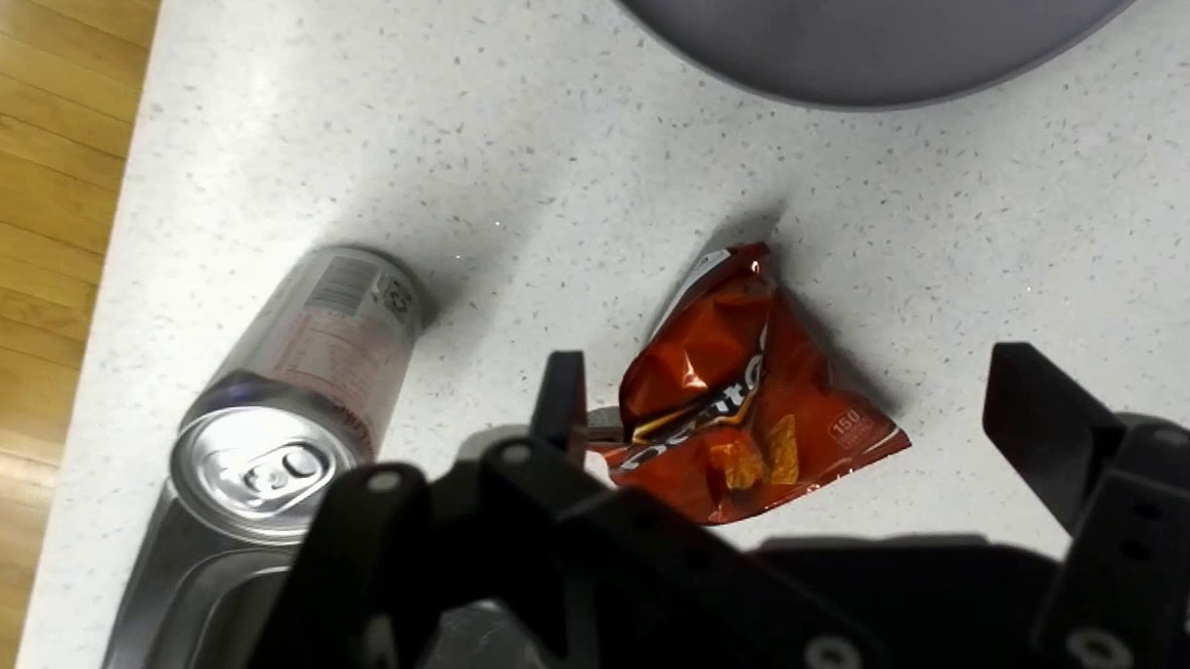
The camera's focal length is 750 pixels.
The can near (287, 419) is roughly 6 centimetres across.
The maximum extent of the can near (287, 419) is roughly 11 centimetres.
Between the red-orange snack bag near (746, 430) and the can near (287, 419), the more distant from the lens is the red-orange snack bag.
